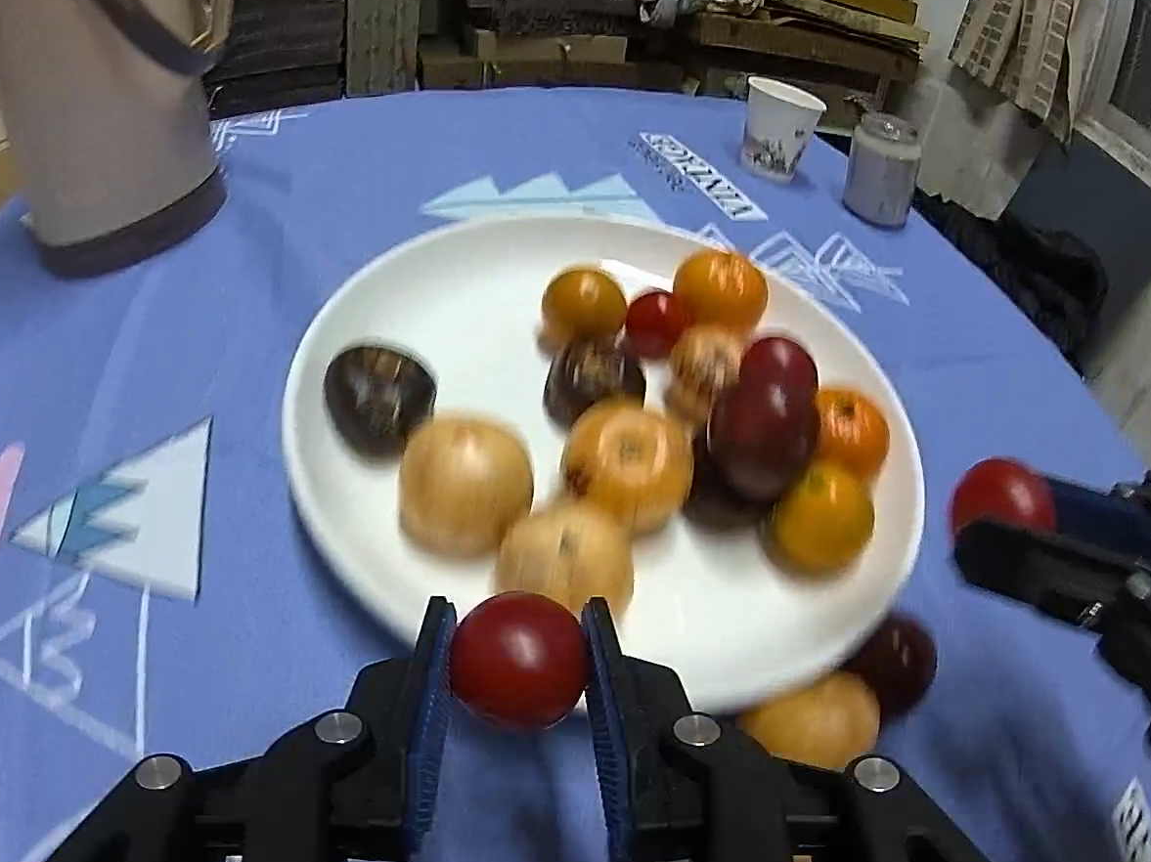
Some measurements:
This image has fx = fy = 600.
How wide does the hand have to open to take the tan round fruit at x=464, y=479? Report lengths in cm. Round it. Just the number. 4
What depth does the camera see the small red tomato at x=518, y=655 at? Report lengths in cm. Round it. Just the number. 10
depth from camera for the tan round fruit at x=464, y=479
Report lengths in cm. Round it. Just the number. 18
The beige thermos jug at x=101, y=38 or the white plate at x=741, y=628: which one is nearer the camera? white plate
